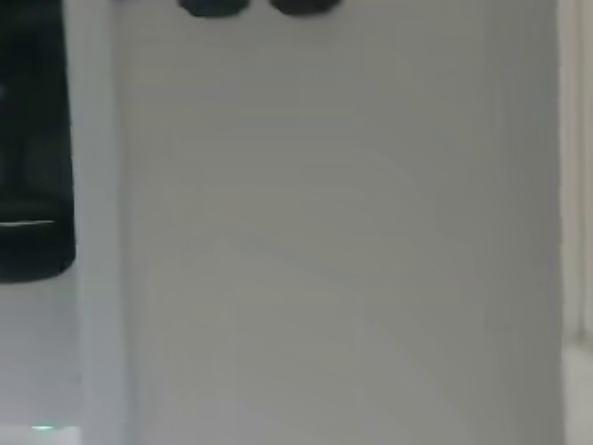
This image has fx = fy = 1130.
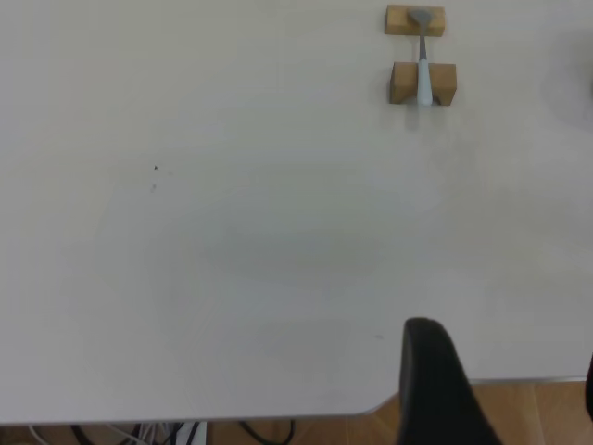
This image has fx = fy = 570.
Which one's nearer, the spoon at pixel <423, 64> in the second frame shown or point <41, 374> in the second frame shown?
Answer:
Looks like point <41, 374> in the second frame shown.
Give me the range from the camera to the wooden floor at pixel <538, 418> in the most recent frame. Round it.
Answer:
Roughly 1.2 m.
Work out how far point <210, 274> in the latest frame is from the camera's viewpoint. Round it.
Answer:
Approximately 0.5 m.
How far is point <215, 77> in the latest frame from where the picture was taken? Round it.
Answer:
Maybe 0.6 m.
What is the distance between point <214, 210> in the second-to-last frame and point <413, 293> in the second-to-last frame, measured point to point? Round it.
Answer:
Around 0.3 m.
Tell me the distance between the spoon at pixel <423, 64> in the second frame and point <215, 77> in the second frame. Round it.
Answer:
approx 0.2 m
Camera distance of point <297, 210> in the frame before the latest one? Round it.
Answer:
I'd say 1.6 m.
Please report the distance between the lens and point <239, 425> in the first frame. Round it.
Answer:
The depth is 1.6 m.
